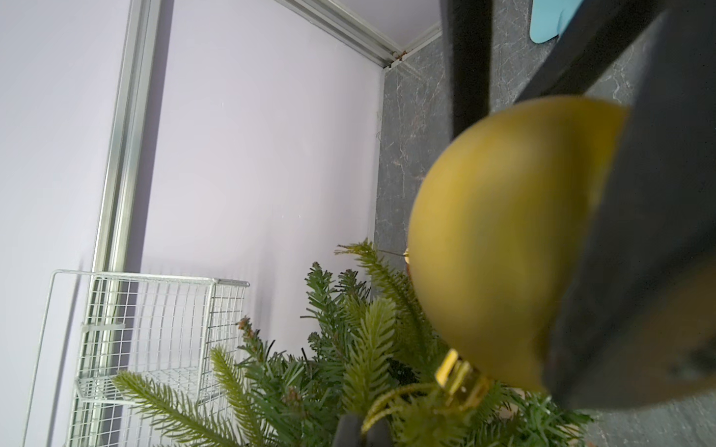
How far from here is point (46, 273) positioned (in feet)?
1.176

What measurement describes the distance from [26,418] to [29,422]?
0.038ft

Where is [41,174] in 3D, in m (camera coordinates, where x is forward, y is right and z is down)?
(0.367, -0.350, -0.050)

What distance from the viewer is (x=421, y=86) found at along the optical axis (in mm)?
582

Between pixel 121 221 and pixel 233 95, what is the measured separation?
9.23 inches

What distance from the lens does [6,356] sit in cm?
33.2

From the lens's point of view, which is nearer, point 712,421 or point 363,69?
point 712,421

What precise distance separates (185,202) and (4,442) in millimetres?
299

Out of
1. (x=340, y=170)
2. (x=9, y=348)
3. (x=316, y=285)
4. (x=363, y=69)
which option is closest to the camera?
(x=316, y=285)

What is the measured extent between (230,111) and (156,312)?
0.287 metres

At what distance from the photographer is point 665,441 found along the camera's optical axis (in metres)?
0.269

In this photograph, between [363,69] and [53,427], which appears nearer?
[53,427]

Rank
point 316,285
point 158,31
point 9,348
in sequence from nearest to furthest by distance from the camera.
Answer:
point 316,285, point 9,348, point 158,31

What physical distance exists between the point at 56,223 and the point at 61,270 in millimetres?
52

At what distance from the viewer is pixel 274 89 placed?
1.825 feet

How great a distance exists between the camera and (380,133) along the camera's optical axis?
652 millimetres

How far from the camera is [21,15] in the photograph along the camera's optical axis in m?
0.372

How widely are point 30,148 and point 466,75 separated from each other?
0.481 meters

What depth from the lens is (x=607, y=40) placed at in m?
0.066

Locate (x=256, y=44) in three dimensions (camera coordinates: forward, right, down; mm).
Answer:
(544, -162, -266)

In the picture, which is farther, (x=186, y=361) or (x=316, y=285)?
(x=186, y=361)

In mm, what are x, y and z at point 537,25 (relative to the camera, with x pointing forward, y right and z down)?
(418, 218, -224)

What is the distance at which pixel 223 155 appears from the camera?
494 mm
